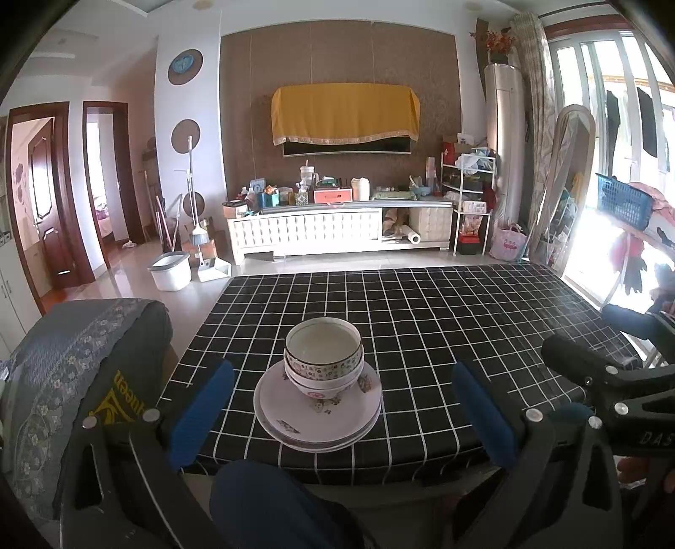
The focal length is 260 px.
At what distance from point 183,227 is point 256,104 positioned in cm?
127.8

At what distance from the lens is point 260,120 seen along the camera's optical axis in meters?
1.819

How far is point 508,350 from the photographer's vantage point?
0.434 m

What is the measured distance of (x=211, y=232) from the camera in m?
1.990

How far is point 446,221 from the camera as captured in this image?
2.042 meters

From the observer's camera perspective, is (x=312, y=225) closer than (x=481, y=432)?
No

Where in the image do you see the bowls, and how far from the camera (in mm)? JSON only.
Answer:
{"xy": [324, 359], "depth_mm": 304}

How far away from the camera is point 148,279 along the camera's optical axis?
1.772 m

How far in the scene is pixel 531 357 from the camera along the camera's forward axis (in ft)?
1.337

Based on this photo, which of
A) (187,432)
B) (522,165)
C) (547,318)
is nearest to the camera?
(187,432)

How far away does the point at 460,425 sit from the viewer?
308mm

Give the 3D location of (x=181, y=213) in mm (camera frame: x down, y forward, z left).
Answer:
(-634, 2007, 1486)

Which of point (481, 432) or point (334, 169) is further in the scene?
point (334, 169)

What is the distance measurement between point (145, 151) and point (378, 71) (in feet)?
9.569

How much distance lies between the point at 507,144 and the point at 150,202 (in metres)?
4.076

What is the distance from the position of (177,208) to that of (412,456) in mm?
2541

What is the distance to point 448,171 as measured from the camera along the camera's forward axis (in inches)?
78.56

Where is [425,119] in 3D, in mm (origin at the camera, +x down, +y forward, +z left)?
(-1459, 1897, -752)
